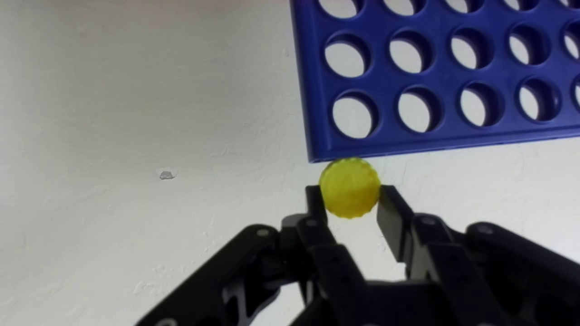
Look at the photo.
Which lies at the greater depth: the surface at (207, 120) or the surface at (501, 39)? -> surface at (207, 120)
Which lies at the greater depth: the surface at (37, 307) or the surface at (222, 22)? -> surface at (222, 22)
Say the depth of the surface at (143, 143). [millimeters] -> 339
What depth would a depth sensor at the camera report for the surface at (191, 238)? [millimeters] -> 339
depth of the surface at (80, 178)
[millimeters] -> 320
